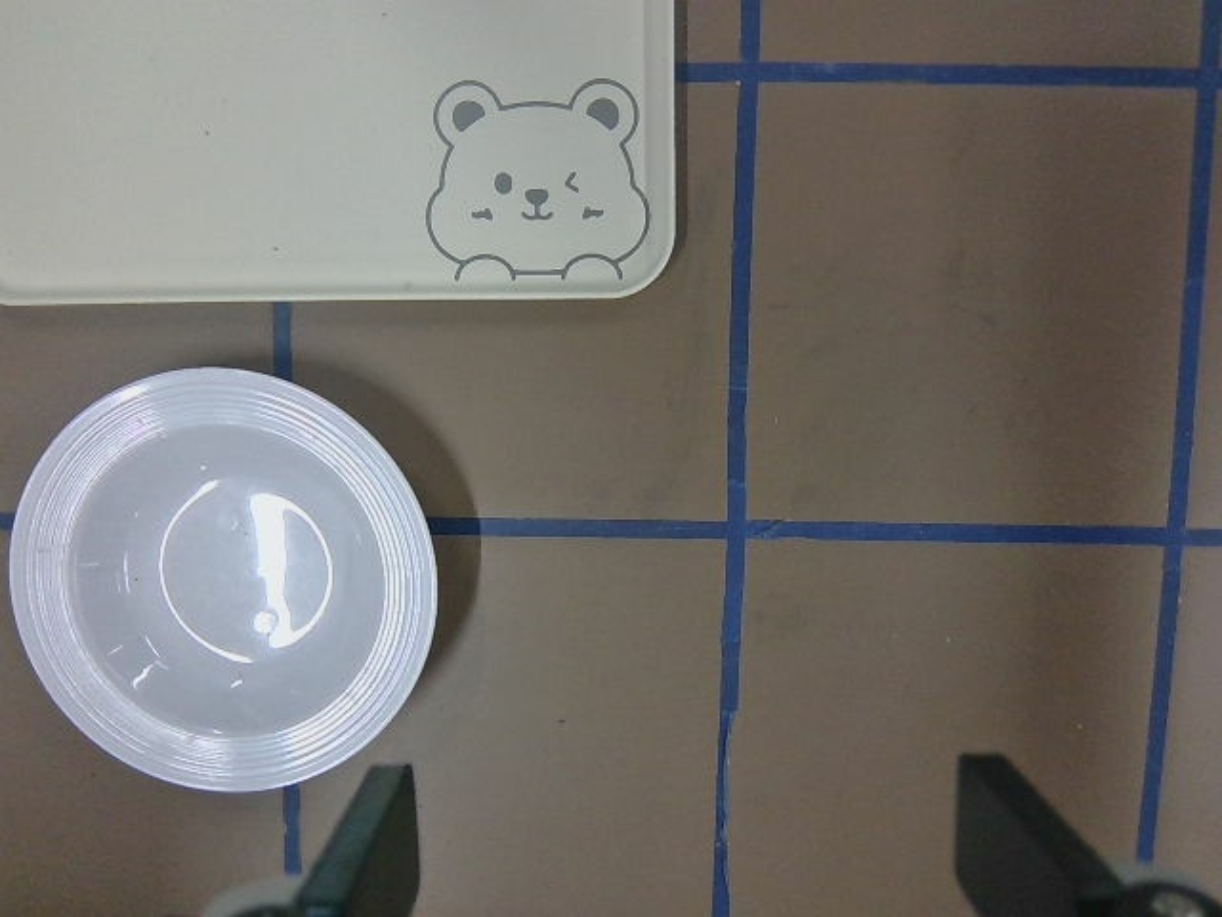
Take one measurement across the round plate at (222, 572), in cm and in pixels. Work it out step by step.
Physical span ≈ 22.4 cm
Opposite edges: (222, 369), (222, 789)
Span in the image = 789 − 369 = 420 px
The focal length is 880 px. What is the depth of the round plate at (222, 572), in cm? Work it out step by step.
Depth = focal length × physical span / span in the image = 880 × 22.4 / 420 = 46.9 cm
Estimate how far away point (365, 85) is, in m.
0.455
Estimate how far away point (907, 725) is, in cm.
49.4
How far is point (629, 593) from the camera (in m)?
0.487
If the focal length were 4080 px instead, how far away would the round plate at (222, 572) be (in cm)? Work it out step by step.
Depth = focal length × physical span / span in the image = 4080 × 22.4 / 420 = 217.6 cm
